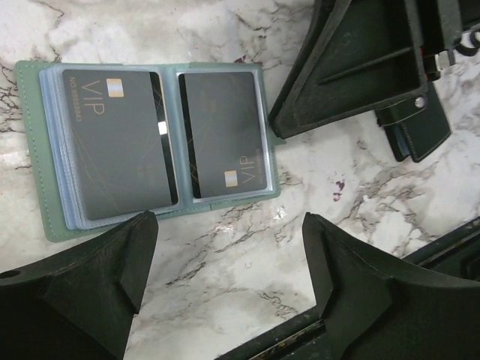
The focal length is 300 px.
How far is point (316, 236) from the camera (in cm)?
12.3
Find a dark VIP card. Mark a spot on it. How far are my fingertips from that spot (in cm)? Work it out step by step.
Where the fingertips would meet: at (229, 221), depth ~ 14.9 cm
Dark VIP card: at (115, 106), depth ~ 17.3 cm
Forward = object depth - fingertip depth = 17.3 - 14.9 = 2.4 cm
Right of the fingertips ~ -6.8 cm
Down from the fingertips ~ -6.4 cm
Distance = sqrt(forward**2 + right**2 + down**2) = sqrt(2.4**2 + (-6.8)**2 + (-6.4)**2) = 9.6 cm
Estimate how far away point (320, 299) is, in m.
0.12
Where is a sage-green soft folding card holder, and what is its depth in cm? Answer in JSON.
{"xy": [57, 232], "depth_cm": 16.8}
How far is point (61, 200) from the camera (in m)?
0.17
